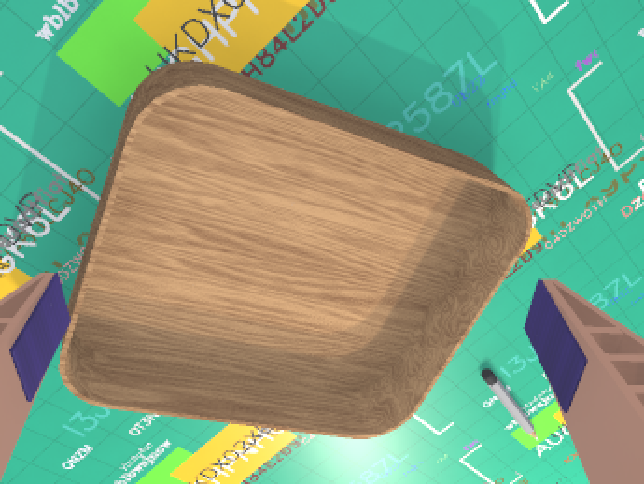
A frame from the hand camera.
Give me the depth of the pencil at column 508, row 402. (Unit: m) Format: JSON

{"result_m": 0.543}

Tell me: the spot at column 641, row 88 or the spot at column 560, row 479, which is nearer the camera? Format: JSON

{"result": "spot at column 641, row 88"}

How far does the camera sit from the tray at column 280, row 260 (m)? Format: JSON

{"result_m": 0.402}

Please report the distance between the lens and the spot at column 198, row 299. (Unit: m) Format: JSON

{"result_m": 0.400}

Which sits further from the lens, the spot at column 32, row 60 or the spot at column 314, row 150? Format: JSON

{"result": "spot at column 314, row 150"}

Calculate the distance from the pencil at column 508, row 402 to the tray at column 280, row 260. (Unit: m) Format: JSON

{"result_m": 0.274}

The spot at column 32, row 60 is how far from the spot at column 314, row 150 (m)? Format: JSON

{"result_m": 0.168}

